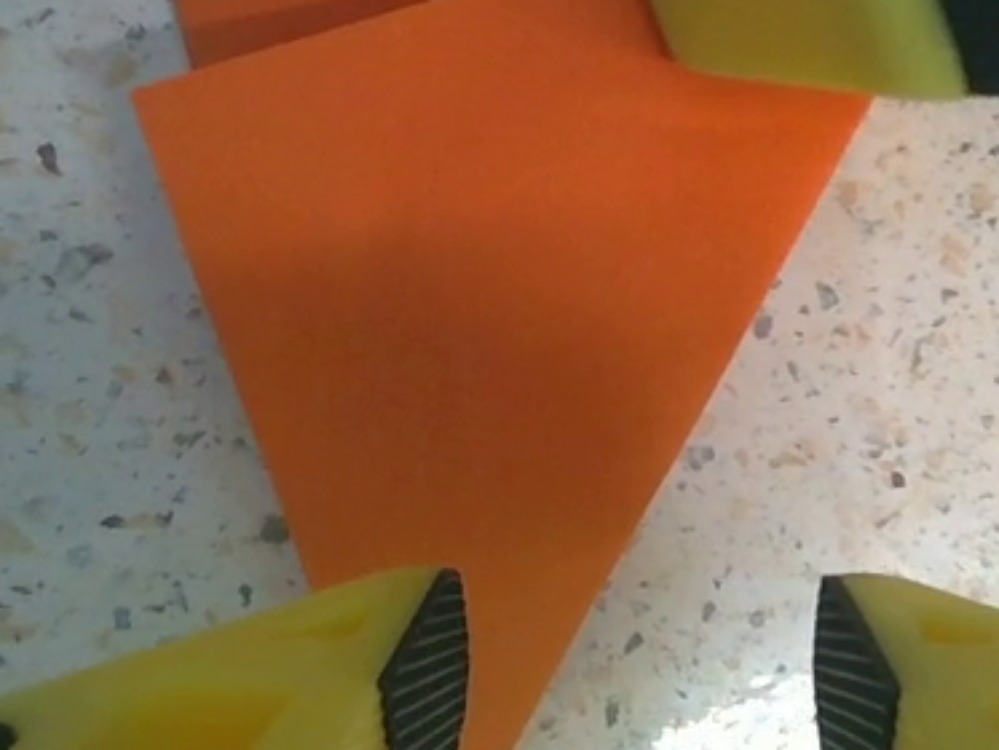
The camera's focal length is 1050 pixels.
Input: Left or right: which way must the jaws travel to line up with the orange paper at [486, 234]?
Output: left
Input: Compute the depth of the orange paper at [486, 234] in camera coordinates. Roughly is fine.
Output: 5 in
